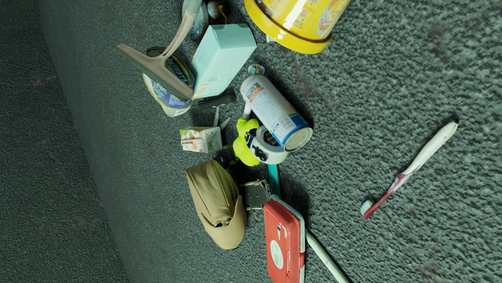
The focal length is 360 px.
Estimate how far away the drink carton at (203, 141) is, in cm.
80.5
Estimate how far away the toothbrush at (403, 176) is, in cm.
42.9
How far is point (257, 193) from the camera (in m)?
0.663
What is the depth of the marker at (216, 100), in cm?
74.9
